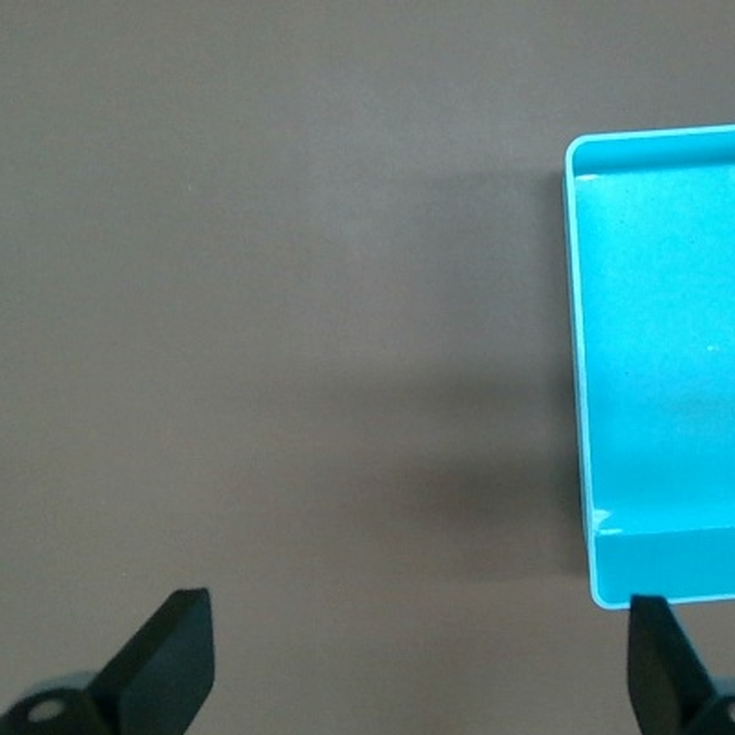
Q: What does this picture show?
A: A bright blue open tray sits partly in view at the right on a plain grey-brown surface, with two dark gripper fingers at the bottom corners.
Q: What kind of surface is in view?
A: A plain, grey-brown flat surface
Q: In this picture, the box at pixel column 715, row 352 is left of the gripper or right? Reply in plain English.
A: To bring the tool in line with the box at pixel column 715, row 352, nudge it right.
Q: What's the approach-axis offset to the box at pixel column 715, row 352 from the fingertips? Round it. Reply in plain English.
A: The along-axis distance from the fingertips to the box at pixel column 715, row 352 works out to 40 centimetres.
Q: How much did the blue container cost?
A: I can't tell its price from the photo.
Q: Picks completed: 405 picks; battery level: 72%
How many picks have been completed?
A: 405 picks have been completed.
